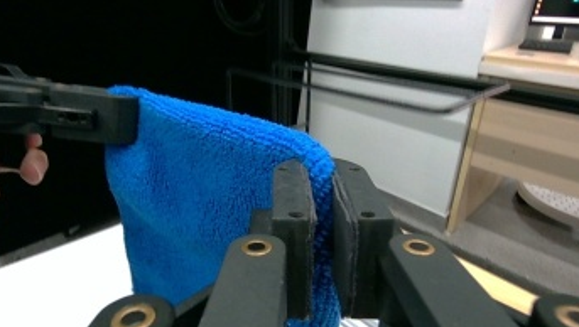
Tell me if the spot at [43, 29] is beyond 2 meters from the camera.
Nope.
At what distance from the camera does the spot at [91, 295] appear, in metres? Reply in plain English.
The spot at [91, 295] sits about 0.42 meters away.
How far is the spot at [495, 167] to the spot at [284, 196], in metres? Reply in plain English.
1.52 meters
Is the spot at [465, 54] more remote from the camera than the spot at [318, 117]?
Nope.
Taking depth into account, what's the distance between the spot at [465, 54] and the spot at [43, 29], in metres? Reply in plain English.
Roughly 1.38 meters.
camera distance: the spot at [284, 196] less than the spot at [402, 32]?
Yep.
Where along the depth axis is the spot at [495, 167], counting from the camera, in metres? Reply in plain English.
1.39 meters or so.
